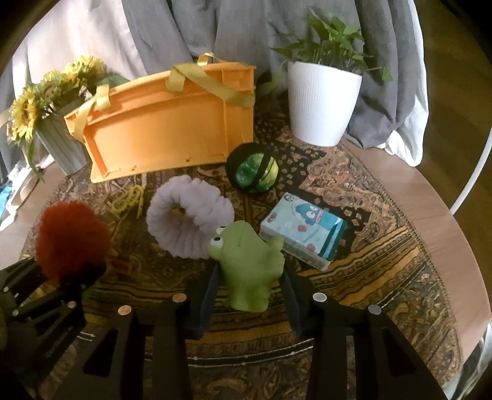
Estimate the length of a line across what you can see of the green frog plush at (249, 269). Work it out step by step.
Real span ≈ 4.2 cm
Endpoints: (208, 251), (275, 281)
Apparent span = √((275 - 208)² + (281 - 251)²) = 73 px
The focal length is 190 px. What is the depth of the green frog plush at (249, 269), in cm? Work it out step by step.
Depth = focal length × real span / apparent span = 190 × 4.2 / 73 = 10.9 cm
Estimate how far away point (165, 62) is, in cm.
30.4
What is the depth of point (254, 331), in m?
0.129
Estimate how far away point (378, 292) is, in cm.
14.3
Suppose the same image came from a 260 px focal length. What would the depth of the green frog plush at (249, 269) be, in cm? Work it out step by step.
Depth = focal length × real span / apparent span = 260 × 4.2 / 73 = 15.0 cm
